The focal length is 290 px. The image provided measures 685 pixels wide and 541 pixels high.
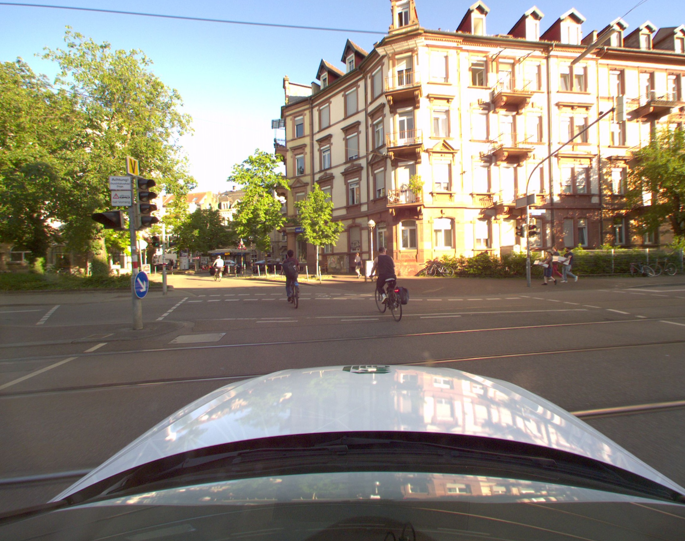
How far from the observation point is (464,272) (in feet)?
56.8

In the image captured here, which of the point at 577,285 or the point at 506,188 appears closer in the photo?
the point at 577,285

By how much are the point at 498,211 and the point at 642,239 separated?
11854 mm

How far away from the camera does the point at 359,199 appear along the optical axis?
22388 mm

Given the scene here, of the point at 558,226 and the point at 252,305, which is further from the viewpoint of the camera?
the point at 558,226

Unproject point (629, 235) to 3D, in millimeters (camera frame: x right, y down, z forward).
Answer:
(21217, -2547, 19685)

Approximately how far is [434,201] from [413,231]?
236cm

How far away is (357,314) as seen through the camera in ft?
25.2

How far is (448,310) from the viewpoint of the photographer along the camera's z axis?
7858 mm

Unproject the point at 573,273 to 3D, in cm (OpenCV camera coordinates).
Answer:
(1133, 16, 1333)

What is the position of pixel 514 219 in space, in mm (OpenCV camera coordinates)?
(11984, -3489, 19078)

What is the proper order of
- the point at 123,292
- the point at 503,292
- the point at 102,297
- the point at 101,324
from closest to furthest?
the point at 101,324, the point at 503,292, the point at 102,297, the point at 123,292

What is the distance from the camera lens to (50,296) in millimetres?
14215

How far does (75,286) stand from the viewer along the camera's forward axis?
51.0 feet

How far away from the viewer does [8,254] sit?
33.9 metres

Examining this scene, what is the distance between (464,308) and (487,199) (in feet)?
44.7

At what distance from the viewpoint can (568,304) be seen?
8.42 metres

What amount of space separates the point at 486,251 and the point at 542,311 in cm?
1214

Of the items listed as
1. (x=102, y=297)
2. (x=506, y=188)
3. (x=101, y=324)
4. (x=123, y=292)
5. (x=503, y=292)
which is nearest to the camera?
(x=101, y=324)

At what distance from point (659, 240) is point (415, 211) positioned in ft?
62.4

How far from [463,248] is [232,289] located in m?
14.4

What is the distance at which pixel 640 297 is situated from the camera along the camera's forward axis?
9448 millimetres

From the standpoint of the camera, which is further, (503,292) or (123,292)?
(123,292)
